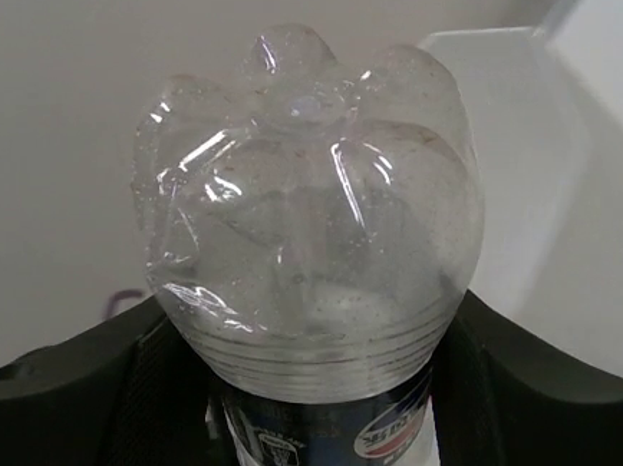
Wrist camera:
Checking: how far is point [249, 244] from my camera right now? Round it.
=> Point [249, 244] sits about 0.10 m away.
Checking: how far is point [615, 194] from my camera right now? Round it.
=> Point [615, 194] sits about 0.26 m away.
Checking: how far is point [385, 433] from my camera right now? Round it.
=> Point [385, 433] sits about 0.11 m away.
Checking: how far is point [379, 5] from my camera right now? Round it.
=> Point [379, 5] sits about 0.67 m away.
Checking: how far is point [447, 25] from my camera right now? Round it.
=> Point [447, 25] sits about 0.71 m away.
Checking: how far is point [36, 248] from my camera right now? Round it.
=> Point [36, 248] sits about 0.69 m away.
